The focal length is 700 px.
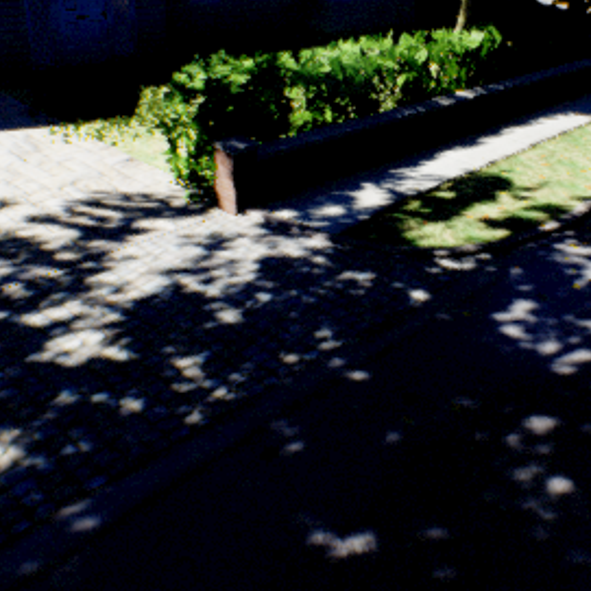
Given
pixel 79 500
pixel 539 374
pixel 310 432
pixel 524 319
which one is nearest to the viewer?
pixel 79 500

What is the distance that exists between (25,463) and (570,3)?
20.9 metres

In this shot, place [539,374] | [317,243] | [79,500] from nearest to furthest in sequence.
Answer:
1. [79,500]
2. [539,374]
3. [317,243]

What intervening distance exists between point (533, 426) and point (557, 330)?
5.19 ft

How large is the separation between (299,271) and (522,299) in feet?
8.53

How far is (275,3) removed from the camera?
68.9 ft

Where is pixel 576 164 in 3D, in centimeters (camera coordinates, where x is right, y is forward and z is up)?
(489, 1134, 223)

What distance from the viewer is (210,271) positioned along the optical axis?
8.41m

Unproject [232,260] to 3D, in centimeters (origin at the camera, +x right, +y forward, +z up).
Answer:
(-69, 862, 46)

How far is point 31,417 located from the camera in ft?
21.0

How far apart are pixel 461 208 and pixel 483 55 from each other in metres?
4.86

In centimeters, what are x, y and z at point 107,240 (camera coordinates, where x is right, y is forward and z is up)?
(-220, 919, 74)

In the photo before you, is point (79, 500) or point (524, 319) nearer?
point (79, 500)

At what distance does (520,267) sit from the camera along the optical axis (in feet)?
27.7

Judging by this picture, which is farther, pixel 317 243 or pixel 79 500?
pixel 317 243

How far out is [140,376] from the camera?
683cm

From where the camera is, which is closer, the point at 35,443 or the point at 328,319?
the point at 35,443

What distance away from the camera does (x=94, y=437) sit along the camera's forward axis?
20.4 feet

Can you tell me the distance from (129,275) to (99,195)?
247 cm

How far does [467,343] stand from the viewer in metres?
7.14

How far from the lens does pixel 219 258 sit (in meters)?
8.69

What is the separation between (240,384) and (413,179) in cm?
524

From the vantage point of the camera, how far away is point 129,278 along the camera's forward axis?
8.35 m
